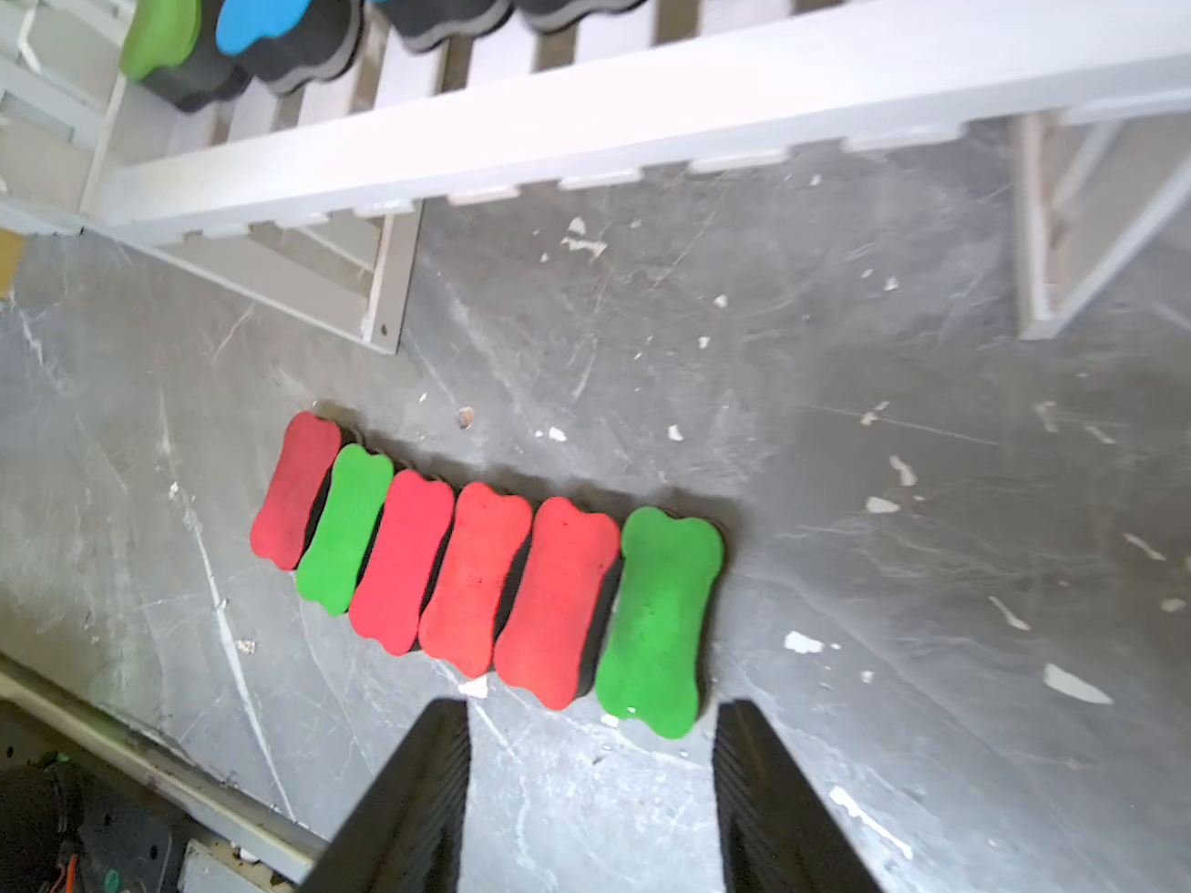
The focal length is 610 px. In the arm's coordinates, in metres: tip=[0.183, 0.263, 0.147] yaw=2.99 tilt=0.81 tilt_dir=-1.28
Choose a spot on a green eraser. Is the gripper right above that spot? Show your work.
Green eraser: at (659, 616)
Where the gripper would land: (747, 628)
Offset right in the image: about -0.028 m
Offset up in the image: about 0.004 m
Image right, in the arm's axes = (cos(yaw), sin(yaw)) = (cos(2.99), sin(2.99)) = (-0.989, 0.151)
Image up, in the arm's axes = (-sin(yaw), cos(yaw)) = (-0.151, -0.989)
Move = offset right * image right + offset up * image up = -0.028 * (-0.989, 0.151) + 0.004 * (-0.151, -0.989) = (0.027, -0.008) m
Target = tip + move = (0.183, 0.263) + (0.027, -0.008) = (0.210, 0.255) m
Length of the move = sqrt(0.027^2 + (-0.008)^2) = 0.028 m
Lined up (within 0.02 m)? 0.028 >= 0.02, so no
